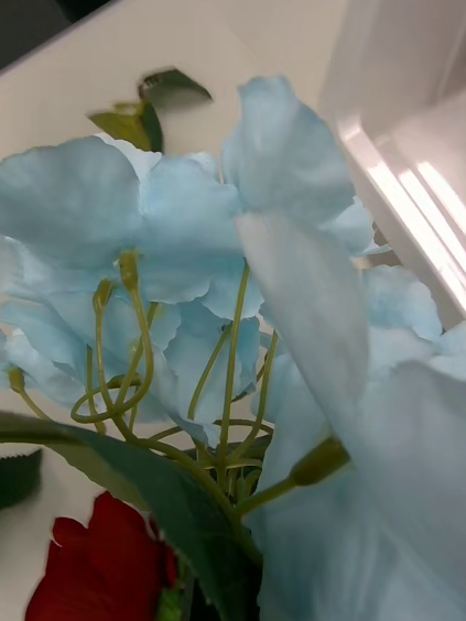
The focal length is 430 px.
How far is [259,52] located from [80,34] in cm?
13.9

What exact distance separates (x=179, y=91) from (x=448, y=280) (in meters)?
0.205

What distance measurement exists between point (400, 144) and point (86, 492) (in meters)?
0.268

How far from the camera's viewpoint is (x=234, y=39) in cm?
28.7

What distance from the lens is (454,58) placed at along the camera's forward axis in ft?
0.690

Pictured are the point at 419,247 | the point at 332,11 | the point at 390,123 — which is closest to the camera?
the point at 419,247

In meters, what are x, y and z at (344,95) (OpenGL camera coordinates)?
(0.052, 0.101, -0.201)

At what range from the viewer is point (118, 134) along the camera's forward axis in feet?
0.843

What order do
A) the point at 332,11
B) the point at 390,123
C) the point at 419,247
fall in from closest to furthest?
the point at 419,247
the point at 390,123
the point at 332,11

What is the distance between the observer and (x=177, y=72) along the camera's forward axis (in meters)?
0.274

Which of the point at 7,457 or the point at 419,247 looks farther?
the point at 7,457

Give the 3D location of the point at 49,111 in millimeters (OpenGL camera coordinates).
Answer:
(-132, 143, -309)

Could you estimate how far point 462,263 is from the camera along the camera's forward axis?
223mm

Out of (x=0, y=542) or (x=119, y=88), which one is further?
(x=119, y=88)

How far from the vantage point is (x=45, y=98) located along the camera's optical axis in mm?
312

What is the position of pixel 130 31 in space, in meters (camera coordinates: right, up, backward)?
(-0.073, 0.200, -0.307)

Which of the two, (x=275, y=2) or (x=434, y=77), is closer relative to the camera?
(x=434, y=77)

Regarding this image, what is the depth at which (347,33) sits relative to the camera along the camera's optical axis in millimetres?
182

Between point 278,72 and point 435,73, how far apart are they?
0.101 meters

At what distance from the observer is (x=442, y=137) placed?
0.235 m

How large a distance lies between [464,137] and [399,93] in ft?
0.160

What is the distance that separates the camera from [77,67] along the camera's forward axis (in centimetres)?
31.1

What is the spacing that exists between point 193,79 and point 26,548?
1.019 feet
